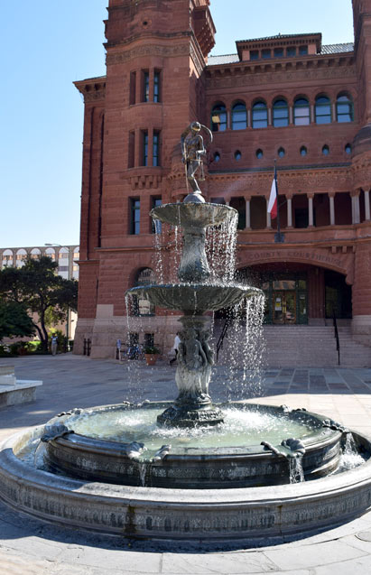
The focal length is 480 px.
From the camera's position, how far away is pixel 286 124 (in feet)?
110

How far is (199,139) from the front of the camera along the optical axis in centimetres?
828

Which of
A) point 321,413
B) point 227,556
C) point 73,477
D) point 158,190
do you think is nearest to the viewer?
point 227,556

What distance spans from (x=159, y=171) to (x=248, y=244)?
7198mm

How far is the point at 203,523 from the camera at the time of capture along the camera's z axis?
4.34 metres

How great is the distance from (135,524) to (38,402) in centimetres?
845

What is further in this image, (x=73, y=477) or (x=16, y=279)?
(x=16, y=279)

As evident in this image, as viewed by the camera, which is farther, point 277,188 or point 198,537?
point 277,188

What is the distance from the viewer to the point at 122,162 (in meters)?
30.7

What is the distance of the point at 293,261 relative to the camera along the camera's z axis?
2791 cm

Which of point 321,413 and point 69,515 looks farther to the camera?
point 321,413

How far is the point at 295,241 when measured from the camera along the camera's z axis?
27629mm

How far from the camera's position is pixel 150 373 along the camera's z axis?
2083cm

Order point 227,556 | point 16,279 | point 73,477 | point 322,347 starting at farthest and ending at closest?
point 16,279 → point 322,347 → point 73,477 → point 227,556

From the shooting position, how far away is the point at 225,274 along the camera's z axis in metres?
27.9

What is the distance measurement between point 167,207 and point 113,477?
4.03 meters

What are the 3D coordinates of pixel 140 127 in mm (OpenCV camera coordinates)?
(-2846, -10079, 29947)

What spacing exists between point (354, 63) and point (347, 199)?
943 cm

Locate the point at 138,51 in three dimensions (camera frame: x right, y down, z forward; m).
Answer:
(-3.01, -15.16, 30.35)

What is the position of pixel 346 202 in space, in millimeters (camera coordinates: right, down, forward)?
(10878, -5750, 32137)

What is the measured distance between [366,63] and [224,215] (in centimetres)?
2627

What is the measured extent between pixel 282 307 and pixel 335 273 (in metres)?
4.20

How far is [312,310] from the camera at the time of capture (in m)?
32.0
